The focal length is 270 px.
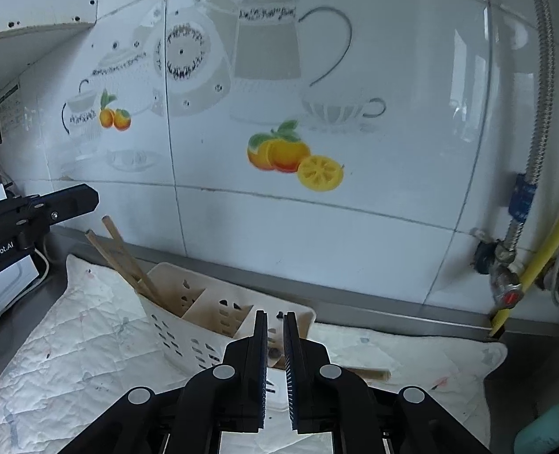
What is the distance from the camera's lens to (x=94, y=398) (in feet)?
0.84

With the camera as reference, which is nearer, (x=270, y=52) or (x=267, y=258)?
(x=270, y=52)

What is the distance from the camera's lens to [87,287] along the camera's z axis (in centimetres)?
42.5

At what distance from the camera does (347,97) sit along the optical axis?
0.732 feet

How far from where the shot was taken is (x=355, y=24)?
0.19 m

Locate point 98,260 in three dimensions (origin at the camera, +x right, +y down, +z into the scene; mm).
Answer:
(-327, 54, 412)

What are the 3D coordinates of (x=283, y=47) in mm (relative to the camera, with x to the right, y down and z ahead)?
(5, -168, 214)

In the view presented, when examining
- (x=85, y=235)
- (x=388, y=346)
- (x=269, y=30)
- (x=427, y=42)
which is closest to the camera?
(x=427, y=42)

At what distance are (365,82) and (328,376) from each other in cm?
23.2

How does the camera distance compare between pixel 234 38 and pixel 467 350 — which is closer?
pixel 234 38

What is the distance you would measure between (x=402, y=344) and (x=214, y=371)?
0.30m

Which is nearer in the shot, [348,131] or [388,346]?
[348,131]

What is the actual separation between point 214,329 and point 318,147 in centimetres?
23.3

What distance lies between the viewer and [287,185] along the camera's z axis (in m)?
0.28

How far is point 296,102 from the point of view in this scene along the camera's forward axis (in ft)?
0.78

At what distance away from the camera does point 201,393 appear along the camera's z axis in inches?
2.50

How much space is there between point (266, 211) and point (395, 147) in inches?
6.06

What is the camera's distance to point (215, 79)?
0.802ft

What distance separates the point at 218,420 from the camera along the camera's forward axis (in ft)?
0.20

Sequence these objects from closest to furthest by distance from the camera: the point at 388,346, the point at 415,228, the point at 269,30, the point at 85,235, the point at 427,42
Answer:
the point at 427,42 → the point at 269,30 → the point at 415,228 → the point at 388,346 → the point at 85,235

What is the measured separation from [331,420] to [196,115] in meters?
0.29

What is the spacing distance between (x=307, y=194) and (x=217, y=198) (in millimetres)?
106

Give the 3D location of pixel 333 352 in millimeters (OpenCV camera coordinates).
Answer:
(74, 167, 333)
